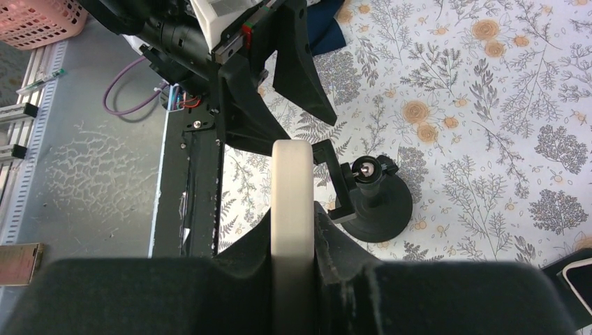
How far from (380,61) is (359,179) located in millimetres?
330

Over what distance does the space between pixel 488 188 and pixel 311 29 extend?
1.289 ft

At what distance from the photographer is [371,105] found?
50.5cm

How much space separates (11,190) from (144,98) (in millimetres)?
373

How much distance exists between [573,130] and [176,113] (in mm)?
661

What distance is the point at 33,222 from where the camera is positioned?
628 millimetres

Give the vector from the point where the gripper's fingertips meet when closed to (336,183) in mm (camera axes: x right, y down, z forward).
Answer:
(34, -7, 116)

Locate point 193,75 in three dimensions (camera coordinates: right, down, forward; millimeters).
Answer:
(-190, -172, 542)

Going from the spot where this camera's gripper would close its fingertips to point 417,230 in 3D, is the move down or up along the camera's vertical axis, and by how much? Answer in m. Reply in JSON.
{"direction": "down", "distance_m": 0.067}

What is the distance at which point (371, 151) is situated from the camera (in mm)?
483

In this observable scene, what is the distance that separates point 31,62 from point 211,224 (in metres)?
0.725

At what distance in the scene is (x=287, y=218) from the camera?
8.1 cm

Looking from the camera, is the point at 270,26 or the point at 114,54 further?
the point at 114,54

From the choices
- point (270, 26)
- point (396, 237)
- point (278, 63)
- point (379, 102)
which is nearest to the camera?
point (270, 26)

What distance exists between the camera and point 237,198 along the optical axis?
52.1cm

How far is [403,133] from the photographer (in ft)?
1.566

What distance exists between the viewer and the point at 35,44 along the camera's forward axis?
0.782 metres

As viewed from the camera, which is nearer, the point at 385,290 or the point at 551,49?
the point at 385,290

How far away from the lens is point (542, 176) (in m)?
0.410

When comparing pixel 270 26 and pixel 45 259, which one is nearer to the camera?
pixel 270 26

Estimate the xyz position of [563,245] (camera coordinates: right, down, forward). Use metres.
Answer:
(0.338, 0.095, 0.382)

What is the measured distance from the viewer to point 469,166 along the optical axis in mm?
438

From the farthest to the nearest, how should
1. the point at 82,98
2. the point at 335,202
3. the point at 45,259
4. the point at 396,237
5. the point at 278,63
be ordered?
1. the point at 82,98
2. the point at 45,259
3. the point at 335,202
4. the point at 396,237
5. the point at 278,63

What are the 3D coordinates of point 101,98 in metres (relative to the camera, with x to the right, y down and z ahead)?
(-0.449, -0.166, 0.680)

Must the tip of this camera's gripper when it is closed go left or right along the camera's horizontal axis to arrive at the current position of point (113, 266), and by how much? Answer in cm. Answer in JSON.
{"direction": "left", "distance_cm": 2.1}

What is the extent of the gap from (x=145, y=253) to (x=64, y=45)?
630 mm

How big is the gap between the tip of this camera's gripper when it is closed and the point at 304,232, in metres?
0.068
